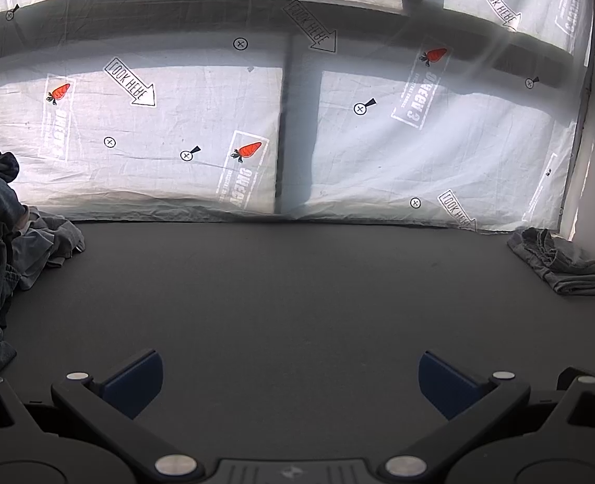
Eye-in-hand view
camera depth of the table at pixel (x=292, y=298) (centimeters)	65.1
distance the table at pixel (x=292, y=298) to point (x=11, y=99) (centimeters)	81.4
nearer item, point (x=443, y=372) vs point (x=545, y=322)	point (x=443, y=372)
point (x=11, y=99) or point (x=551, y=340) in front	point (x=551, y=340)
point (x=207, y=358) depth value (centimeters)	50.4
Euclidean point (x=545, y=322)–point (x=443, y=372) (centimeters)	67.2
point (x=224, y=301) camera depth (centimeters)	62.7
